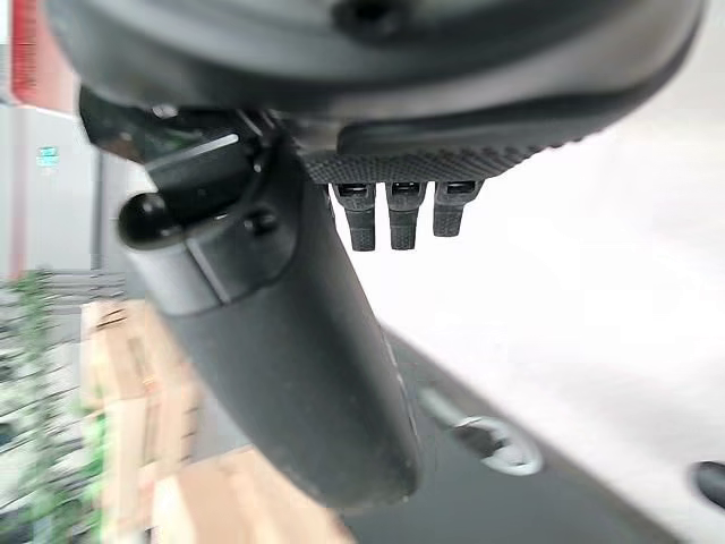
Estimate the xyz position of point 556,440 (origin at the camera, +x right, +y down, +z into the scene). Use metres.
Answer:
(0.316, 0.255, 0.546)

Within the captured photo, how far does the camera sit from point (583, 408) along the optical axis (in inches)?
20.41

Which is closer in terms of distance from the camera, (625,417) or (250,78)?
(250,78)

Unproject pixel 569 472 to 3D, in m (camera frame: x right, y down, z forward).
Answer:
(0.330, 0.300, 0.534)

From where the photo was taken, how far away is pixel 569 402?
1.745 feet

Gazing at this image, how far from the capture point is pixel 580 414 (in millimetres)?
521

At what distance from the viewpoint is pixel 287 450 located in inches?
2.44

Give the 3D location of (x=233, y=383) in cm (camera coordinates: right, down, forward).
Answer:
(-2.1, 1.7, 5.6)

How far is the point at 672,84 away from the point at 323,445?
24.62 inches

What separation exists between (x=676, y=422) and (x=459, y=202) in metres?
0.53

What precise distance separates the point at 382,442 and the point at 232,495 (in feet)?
1.31

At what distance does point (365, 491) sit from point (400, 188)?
3.97 inches

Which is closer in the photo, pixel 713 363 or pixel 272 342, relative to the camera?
pixel 272 342

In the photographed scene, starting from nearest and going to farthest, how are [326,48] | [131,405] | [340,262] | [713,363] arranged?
[326,48], [340,262], [713,363], [131,405]

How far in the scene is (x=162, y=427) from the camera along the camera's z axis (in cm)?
66.8

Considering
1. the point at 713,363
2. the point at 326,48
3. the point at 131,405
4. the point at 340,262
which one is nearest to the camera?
the point at 326,48

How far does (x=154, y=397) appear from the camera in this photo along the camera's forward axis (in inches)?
25.72

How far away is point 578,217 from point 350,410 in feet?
1.89

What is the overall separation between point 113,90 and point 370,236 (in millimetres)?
133

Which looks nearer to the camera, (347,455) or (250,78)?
(250,78)

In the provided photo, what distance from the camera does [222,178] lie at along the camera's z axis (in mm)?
52

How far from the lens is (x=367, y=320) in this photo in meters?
0.07

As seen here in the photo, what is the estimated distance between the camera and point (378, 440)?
0.07 meters
